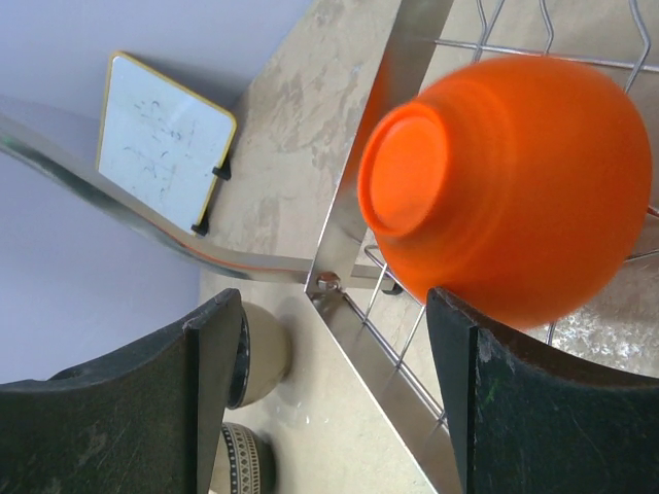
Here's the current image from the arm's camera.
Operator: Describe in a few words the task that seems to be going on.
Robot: handling a bowl at a dish rack
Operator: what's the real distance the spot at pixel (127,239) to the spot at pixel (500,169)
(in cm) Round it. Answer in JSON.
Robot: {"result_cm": 82}
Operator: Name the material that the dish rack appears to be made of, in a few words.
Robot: shiny metal
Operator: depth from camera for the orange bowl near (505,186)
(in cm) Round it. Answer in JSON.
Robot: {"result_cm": 12}
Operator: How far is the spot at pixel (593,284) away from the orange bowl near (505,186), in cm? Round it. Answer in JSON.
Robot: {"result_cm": 5}
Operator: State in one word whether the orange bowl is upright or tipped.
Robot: tipped
